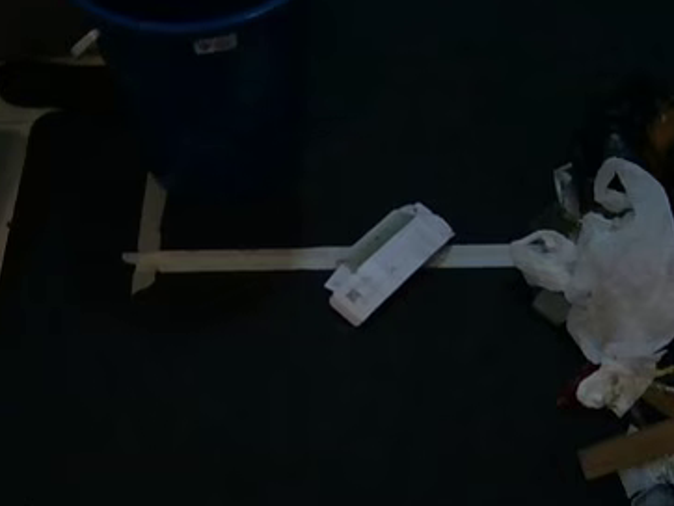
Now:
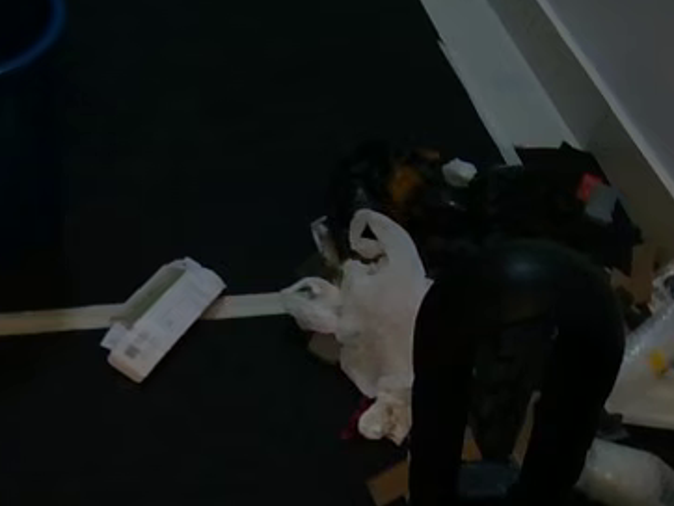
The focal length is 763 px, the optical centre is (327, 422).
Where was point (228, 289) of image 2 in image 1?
[456, 237]
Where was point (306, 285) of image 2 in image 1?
[539, 238]
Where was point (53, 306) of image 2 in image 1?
[285, 245]
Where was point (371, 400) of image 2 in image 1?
[595, 367]
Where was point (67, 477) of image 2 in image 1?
[280, 412]
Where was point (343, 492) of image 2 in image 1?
[551, 460]
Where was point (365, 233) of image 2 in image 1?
[613, 184]
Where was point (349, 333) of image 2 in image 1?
[579, 293]
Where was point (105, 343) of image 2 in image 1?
[329, 284]
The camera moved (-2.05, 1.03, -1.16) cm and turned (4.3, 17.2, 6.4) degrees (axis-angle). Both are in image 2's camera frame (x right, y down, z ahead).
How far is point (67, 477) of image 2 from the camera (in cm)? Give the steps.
In image 1: (280, 412)
Lens distortion: small
Without the rotation = (280, 412) rotated by (-4.3, -17.2, -6.4) degrees = (41, 490)
Shift in x = 41 - 67 = -26 px
Pixels from centre = 41 - 327 = -286 px
Depth = (focal length * move right - pixels from centre * move ahead) / shift = (763 * (-2.05) - (-286) * (-1.16)) / (-26) = (-1564.15 - 331.76) / (-26) = -1895.91 / (-26) = 72.9 cm
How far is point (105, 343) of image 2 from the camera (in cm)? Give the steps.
In image 1: (329, 284)
Lens distortion: small
Without the rotation = (329, 284) rotated by (-4.3, -17.2, -6.4) degrees = (82, 351)
Shift in x = 82 - 105 = -23 px
Pixels from centre = 82 - 327 = -245 px
Depth = (focal length * move right - pixels from centre * move ahead) / shift = (763 * (-2.05) - (-245) * (-1.16)) / (-23) = (-1564.15 - 284.2) / (-23) = -1848.35 / (-23) = 80.4 cm
